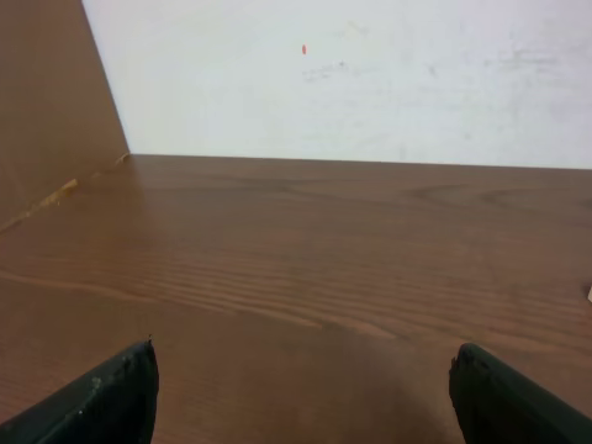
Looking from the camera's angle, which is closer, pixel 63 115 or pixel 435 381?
pixel 435 381

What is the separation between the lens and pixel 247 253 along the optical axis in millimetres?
436

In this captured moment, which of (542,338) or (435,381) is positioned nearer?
(435,381)

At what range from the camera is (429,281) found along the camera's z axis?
367 mm

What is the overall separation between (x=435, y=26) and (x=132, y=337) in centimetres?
49.5

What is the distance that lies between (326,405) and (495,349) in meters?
0.134

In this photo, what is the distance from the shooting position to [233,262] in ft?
1.396

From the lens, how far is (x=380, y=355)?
30.1 centimetres

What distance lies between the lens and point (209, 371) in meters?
0.305

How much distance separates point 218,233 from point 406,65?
33.3cm

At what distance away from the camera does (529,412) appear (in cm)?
6.3

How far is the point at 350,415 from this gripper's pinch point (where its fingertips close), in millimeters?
196

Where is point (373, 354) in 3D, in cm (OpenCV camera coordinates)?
(5.9, 10.1, 30.3)

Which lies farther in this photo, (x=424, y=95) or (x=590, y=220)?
(x=424, y=95)

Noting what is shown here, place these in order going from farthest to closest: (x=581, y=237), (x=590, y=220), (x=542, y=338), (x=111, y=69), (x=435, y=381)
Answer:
(x=111, y=69)
(x=590, y=220)
(x=581, y=237)
(x=542, y=338)
(x=435, y=381)

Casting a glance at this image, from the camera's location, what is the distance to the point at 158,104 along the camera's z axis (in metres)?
0.689

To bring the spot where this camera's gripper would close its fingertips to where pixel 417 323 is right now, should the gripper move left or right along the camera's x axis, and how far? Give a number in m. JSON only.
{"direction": "right", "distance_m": 0.098}

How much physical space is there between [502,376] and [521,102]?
1.774 feet

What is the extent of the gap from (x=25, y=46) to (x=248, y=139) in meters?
0.336

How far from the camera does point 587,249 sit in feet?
1.258

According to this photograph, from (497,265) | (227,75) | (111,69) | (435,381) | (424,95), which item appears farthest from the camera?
(111,69)

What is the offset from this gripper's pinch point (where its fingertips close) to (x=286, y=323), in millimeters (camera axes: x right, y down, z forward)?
(-9, 53, 245)

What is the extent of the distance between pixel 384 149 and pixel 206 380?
16.85 inches

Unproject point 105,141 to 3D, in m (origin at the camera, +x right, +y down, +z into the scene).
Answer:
(-0.332, -0.141, 0.702)

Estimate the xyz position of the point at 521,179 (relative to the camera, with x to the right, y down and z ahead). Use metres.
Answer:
(0.297, -0.056, 0.519)

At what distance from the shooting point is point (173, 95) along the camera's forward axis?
672 mm

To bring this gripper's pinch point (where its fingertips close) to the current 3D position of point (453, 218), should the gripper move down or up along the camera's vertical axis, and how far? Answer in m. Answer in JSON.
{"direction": "up", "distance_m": 0.037}
